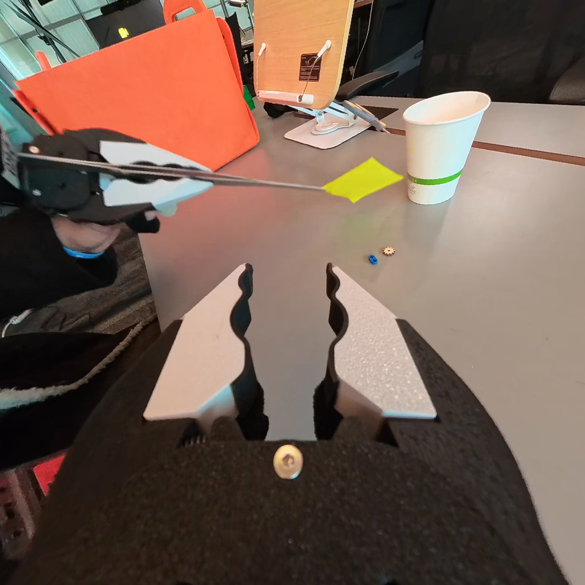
Question: Find the depth of the small toothed gear near 388,251.
A) 31.6 centimetres B) 19.5 centimetres
Answer: A

Question: The yellow slip near 364,179 and the white stand near 323,138: which of them is farther from the lens?
A) the yellow slip B) the white stand
Answer: B

Question: Need to know the nearer one: the spot at 157,301 or the spot at 140,137.
A) the spot at 140,137 B) the spot at 157,301
Answer: B

Question: Where along the depth axis is the white paper cup near 440,148, counting from the camera?
A) 29.2 centimetres B) 49.7 centimetres
Answer: A

Question: does the orange felt bag near 142,94 exceed 100 centimetres in distance from the camera
A) No B) Yes
Answer: A

